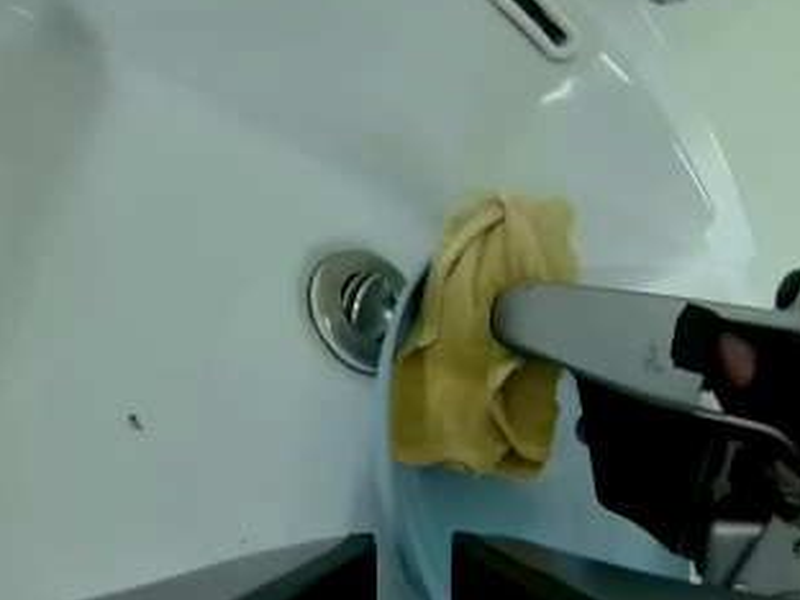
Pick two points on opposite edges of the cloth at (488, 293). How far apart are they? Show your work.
Physical size ≈ 10.6 cm
Endpoints: (465, 470), (501, 195)
Apparent size = √((501 − 465)² + (470 − 195)²) = 277 px
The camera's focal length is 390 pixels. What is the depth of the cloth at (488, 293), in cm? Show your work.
Depth = focal length × physical size / apparent size = 390 × 10.6 / 277 = 14.9 cm
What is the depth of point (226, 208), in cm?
13.6
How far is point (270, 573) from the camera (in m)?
0.080
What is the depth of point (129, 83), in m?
0.116
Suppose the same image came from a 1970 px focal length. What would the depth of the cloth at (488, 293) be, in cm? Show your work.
Depth = focal length × physical size / apparent size = 1970 × 10.6 / 277 = 75.4 cm
